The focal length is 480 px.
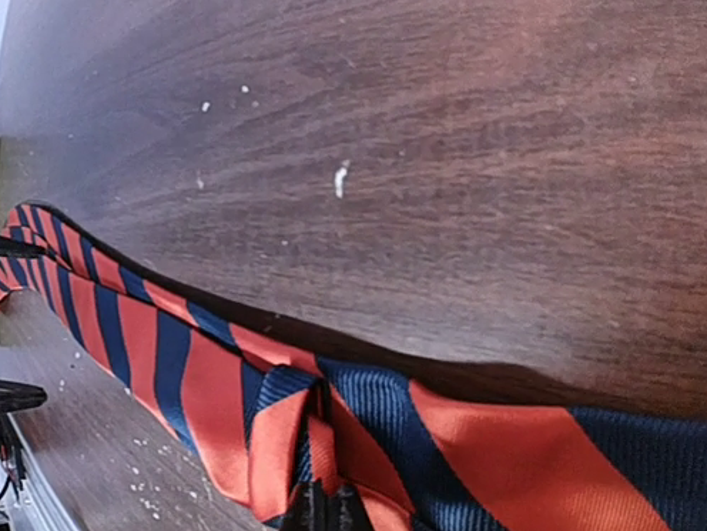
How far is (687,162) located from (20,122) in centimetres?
49.7

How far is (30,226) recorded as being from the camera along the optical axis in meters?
0.296

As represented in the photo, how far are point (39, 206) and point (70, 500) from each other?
22.4 centimetres

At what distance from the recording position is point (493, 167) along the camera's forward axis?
87 mm

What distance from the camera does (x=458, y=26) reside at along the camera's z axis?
8.9 centimetres

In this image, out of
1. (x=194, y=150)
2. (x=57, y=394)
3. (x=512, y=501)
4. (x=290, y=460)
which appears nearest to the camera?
(x=512, y=501)

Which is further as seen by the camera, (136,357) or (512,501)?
(136,357)

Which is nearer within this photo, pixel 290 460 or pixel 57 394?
pixel 290 460

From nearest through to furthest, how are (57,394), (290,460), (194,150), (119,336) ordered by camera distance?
(290,460) → (194,150) → (119,336) → (57,394)

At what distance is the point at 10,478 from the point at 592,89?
66.9cm

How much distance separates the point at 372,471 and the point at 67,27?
34.3cm

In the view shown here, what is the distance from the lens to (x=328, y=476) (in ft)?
0.311

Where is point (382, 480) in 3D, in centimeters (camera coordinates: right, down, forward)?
(0.7, 4.6, 9.7)

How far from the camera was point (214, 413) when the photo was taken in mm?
130

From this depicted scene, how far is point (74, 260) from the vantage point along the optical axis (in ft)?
0.729

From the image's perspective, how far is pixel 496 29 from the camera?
8.4 centimetres

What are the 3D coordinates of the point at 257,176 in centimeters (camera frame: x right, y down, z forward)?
(-2.7, -2.5, 13.1)

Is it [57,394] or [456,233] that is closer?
[456,233]

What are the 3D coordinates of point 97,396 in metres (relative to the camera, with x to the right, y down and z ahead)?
(-0.135, 0.071, 0.227)

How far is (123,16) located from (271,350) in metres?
0.191

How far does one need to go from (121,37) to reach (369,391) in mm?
206

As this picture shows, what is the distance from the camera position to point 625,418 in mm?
68

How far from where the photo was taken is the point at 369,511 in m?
0.095
